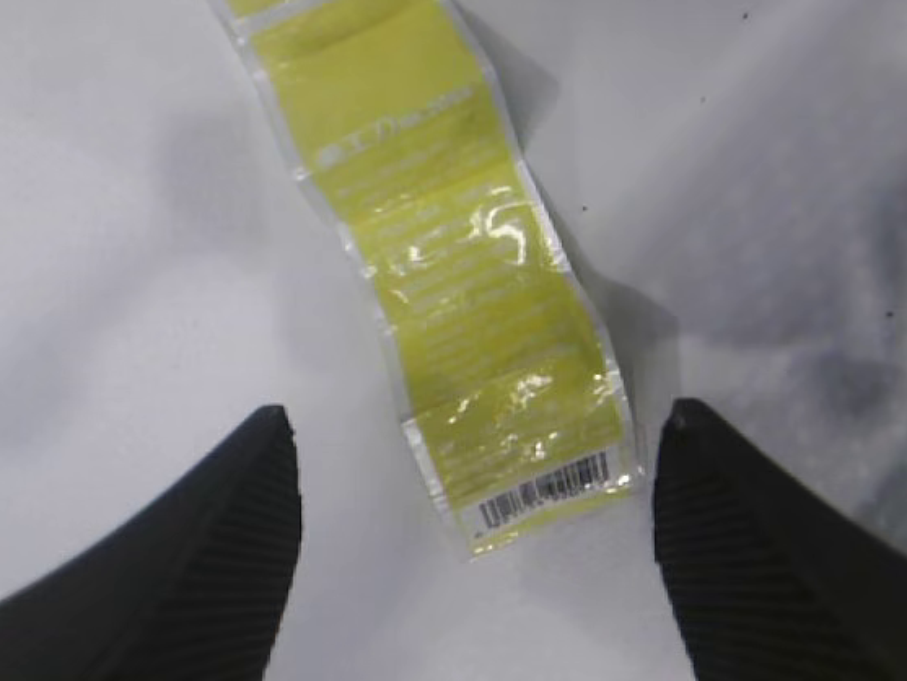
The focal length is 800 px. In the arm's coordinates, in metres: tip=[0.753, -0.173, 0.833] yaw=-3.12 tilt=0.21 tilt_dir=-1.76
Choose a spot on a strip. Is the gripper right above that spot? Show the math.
Strip: pixel (448, 259)
Spot straight below the gripper: (463, 365)
Gap right in the picture ~ -0.003 m
Gap up in the picture ~ 0.018 m
Picture right, in the arm's axes = (cos(yaw), sin(yaw)) = (cos(-3.12), sin(-3.12)) = (-1.000, -0.022)
Picture up, in the arm's axes = (-sin(yaw), cos(yaw)) = (0.022, -1.000)
Move = gap right * picture right + gap up * picture up = -0.003 * (-1.000, -0.022) + 0.018 * (0.022, -1.000) = (0.003, -0.018) m
New position = tip + move = (0.753, -0.173) + (0.003, -0.018) = (0.756, -0.191) m
Distance to move = sqrt(0.003**2 + (-0.018)**2) = 0.018 m
Lined up (within 0.02 m)? 0.018 < 0.02, so yes
